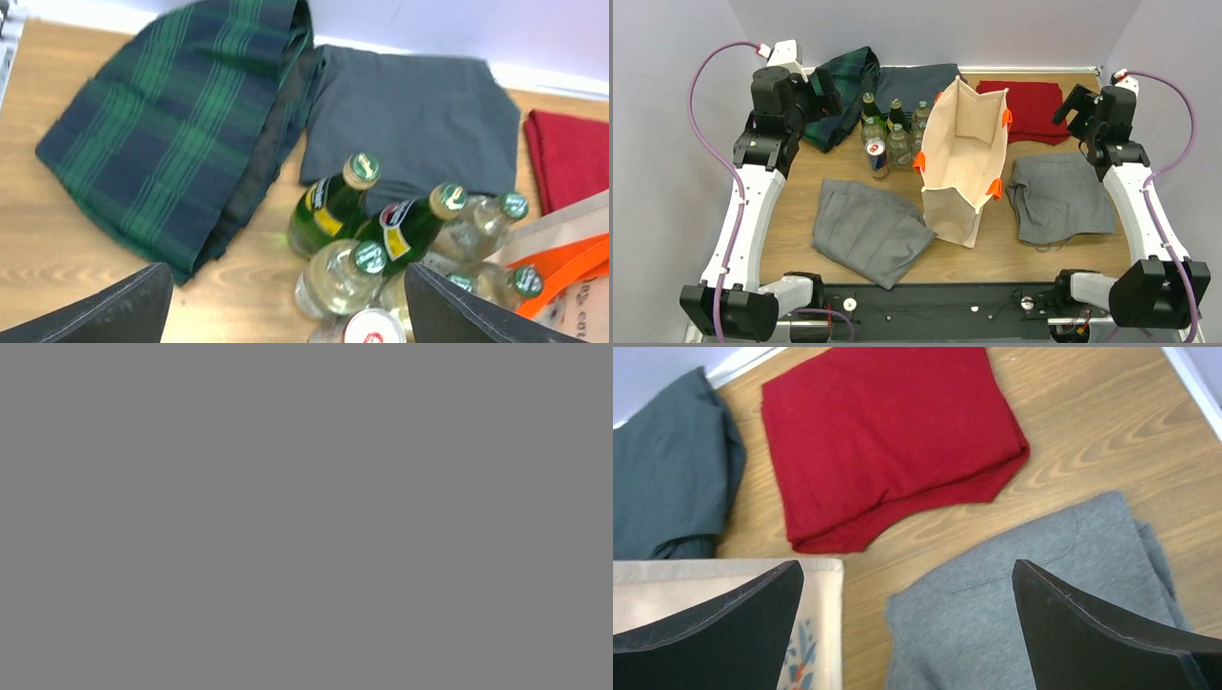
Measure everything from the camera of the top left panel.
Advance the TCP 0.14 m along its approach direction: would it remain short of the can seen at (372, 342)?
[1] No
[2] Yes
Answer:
[1] No
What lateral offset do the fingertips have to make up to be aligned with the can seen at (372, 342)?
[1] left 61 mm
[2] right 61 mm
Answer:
[2] right 61 mm
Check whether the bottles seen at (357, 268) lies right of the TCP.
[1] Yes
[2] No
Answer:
[1] Yes
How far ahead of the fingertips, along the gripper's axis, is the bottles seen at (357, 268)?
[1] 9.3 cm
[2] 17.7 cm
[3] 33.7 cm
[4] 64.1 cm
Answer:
[1] 9.3 cm
